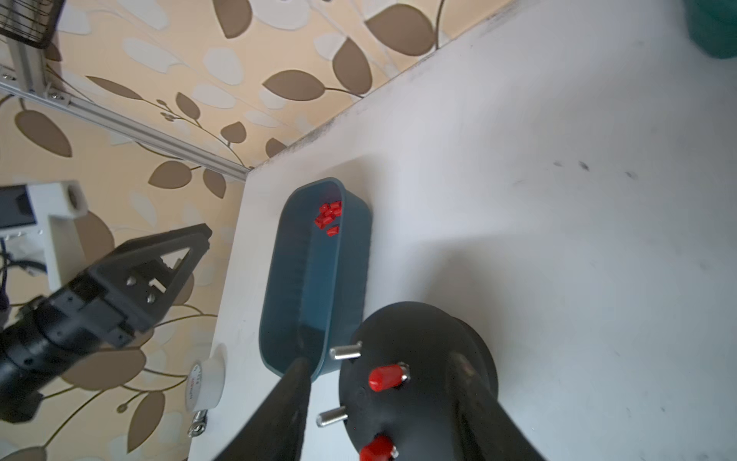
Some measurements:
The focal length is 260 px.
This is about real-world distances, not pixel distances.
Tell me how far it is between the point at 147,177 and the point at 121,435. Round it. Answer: ~57 cm.
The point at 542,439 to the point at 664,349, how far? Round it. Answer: ~10 cm.
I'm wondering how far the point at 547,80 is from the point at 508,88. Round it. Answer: ~4 cm.
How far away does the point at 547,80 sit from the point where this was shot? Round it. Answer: ~26 cm.
